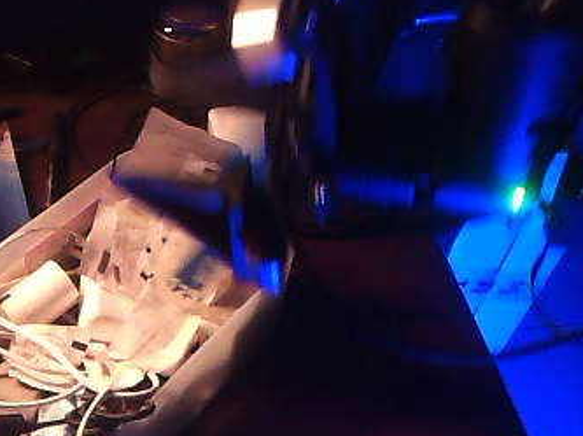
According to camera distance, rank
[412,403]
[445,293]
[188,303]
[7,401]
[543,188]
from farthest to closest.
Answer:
1. [445,293]
2. [412,403]
3. [188,303]
4. [7,401]
5. [543,188]

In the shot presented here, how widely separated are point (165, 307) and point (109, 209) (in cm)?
9.3

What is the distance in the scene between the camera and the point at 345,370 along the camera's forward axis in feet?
1.883

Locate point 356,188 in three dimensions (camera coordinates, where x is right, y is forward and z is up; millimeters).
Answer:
(31, 390, 14)

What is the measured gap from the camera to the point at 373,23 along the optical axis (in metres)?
1.080

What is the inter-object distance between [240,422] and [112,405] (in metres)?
0.127

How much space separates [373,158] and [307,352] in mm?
236

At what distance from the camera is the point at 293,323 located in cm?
59.5

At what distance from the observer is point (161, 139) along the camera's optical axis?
52.3cm

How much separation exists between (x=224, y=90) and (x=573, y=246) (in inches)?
17.24

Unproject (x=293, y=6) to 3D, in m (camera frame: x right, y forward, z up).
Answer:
(0.000, 0.333, 0.088)

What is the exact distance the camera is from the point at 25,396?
45.0 centimetres

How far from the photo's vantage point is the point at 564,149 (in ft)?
1.176

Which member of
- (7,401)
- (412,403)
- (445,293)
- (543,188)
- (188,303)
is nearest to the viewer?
(543,188)

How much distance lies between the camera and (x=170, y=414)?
0.478m

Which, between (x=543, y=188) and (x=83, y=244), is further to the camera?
(x=83, y=244)

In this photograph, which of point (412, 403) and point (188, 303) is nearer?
point (188, 303)

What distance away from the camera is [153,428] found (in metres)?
0.466

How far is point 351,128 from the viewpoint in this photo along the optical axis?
0.384 meters

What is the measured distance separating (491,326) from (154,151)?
513mm

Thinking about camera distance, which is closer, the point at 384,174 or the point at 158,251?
the point at 384,174

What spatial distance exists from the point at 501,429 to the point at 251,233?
291 mm

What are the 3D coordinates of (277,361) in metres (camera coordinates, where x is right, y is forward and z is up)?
(-0.010, 0.570, -0.103)
